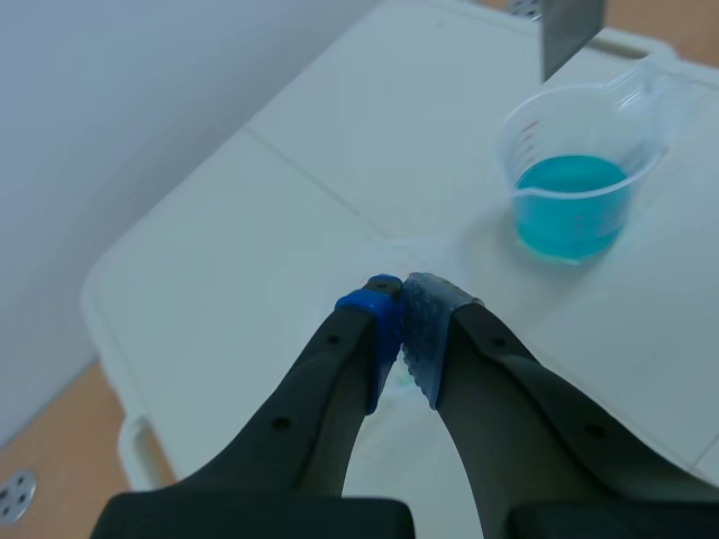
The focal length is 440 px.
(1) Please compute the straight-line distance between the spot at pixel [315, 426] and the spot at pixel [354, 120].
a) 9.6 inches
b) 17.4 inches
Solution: b
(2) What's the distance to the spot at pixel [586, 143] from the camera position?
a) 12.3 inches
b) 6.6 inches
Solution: a
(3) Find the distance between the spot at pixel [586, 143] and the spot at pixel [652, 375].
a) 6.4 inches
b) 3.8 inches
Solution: a
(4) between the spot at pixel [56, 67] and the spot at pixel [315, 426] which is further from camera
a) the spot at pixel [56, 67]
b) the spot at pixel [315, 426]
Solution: a
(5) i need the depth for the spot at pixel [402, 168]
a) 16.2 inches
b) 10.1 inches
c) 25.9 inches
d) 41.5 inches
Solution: a
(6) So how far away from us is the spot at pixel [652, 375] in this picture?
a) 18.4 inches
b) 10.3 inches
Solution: b
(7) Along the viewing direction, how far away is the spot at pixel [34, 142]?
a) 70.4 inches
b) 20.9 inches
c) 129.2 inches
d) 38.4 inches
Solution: b
